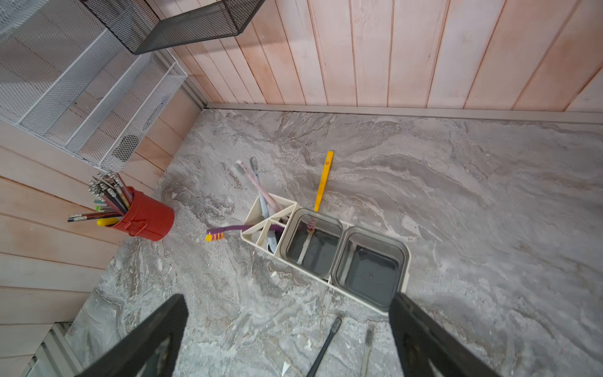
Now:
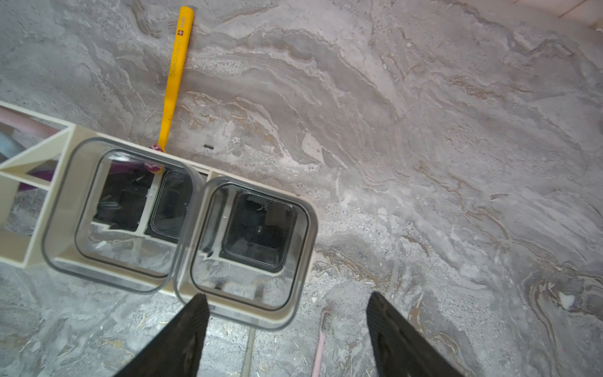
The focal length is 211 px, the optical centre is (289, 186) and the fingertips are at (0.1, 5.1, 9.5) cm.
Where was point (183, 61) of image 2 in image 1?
[327, 175]
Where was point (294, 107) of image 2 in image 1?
[395, 199]
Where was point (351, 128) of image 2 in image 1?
[442, 212]
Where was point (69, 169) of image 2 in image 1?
[292, 220]
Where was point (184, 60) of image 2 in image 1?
[327, 175]
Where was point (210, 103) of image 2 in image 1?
[340, 197]
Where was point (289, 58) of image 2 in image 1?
[390, 170]
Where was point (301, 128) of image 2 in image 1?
[401, 212]
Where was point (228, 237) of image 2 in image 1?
[348, 279]
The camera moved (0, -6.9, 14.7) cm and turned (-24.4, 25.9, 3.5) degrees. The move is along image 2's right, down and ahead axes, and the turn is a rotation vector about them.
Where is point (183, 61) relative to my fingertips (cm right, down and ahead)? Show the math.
In image 1: (327, 175)
Lens distortion: small
With the camera's turn undone = (327, 175) rotated by (24.4, -25.9, -3.5) degrees = (223, 74)
Disparity in x = 223 - 183 = 40 px
Pixels from centre = 223 - 289 = -66 px
Depth = (focal length * move right - pixels from centre * move ahead) / disparity = (211 * 0 - (-66) * 14.7) / 40 = (0 - (-970.2)) / 40 = 970.2 / 40 = 24.3 cm
Right of the camera: about -12.1 cm
Down from the camera: about -13.4 cm
Offset = (right, down, depth) - fingertips = (-12.1, -13.4, 24.3) - (0.1, 5.1, 9.5) = (-12.2, -18.5, 14.8) cm
Would closing now pinch that exact spot? no
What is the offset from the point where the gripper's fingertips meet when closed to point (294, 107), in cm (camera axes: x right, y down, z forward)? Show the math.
In image 1: (395, 199)
Lens distortion: small
With the camera's turn undone = (395, 199) rotated by (24.4, -25.9, -3.5) degrees = (292, 104)
Disparity in y = 104 - 107 = -3 px, too small to triangulate
Estimated depth: about 25.2 cm
Right of the camera: about 0.6 cm
Down from the camera: about -8.7 cm
Offset = (right, down, depth) - fingertips = (0.6, -8.7, 25.2) - (0.1, 5.1, 9.5) = (0.5, -13.8, 15.7) cm
Would closing now pinch that exact spot? no
